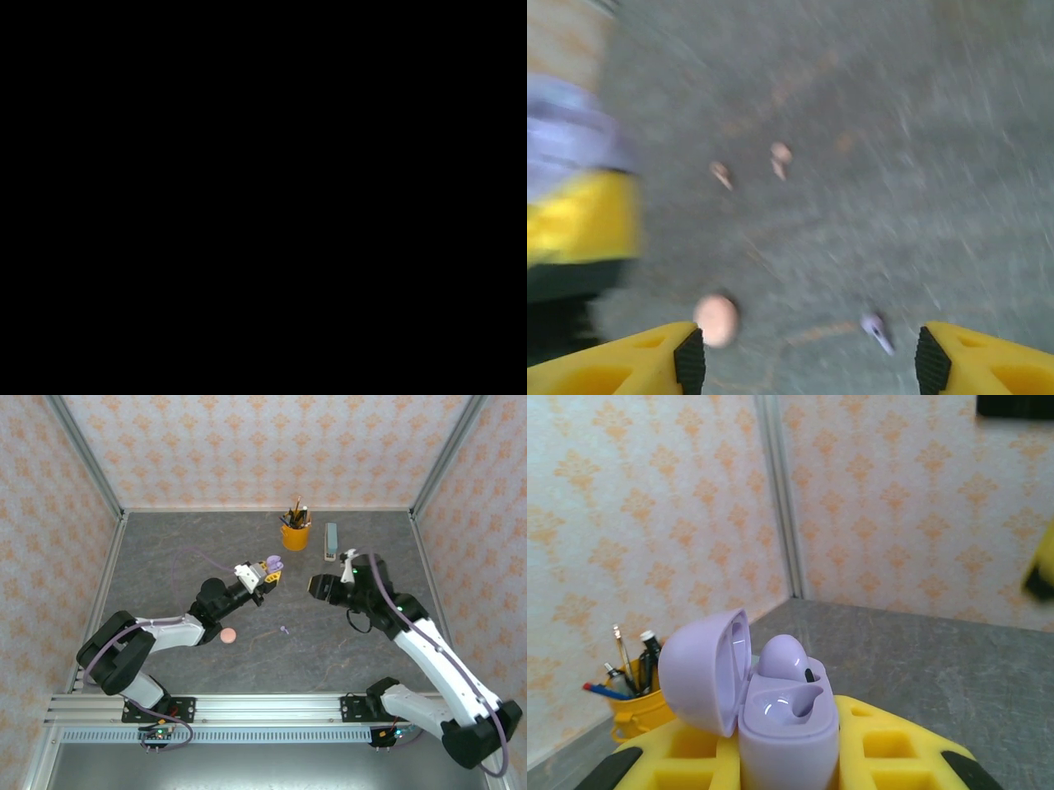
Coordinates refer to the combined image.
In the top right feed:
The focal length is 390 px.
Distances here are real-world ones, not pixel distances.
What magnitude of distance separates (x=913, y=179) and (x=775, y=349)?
201mm

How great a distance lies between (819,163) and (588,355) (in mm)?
328

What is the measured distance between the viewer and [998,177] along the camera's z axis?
0.287 m

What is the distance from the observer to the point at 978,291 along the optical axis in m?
0.278

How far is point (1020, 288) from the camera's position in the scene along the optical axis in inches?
10.34

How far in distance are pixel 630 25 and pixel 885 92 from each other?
55.5 centimetres

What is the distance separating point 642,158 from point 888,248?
40.6 centimetres

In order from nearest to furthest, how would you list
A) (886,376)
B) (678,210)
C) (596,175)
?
1. (596,175)
2. (886,376)
3. (678,210)

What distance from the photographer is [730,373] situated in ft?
1.295

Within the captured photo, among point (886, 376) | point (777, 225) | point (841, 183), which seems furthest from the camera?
point (777, 225)

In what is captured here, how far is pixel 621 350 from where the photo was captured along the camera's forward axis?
7.6 cm

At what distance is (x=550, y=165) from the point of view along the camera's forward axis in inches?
5.88

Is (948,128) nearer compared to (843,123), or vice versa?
(948,128)

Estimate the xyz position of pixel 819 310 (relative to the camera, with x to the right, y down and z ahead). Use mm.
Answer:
(27, 102, 352)

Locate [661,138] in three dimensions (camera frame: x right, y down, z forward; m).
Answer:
(-0.184, -0.083, 0.563)

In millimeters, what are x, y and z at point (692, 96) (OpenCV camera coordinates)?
(-136, -139, 544)

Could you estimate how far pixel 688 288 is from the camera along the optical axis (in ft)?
1.507

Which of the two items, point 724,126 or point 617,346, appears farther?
point 724,126

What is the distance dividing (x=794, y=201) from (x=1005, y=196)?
194 mm

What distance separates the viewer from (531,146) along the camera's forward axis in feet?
0.492

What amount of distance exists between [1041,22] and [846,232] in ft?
0.763

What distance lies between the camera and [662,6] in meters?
0.656

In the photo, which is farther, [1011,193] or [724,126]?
[724,126]
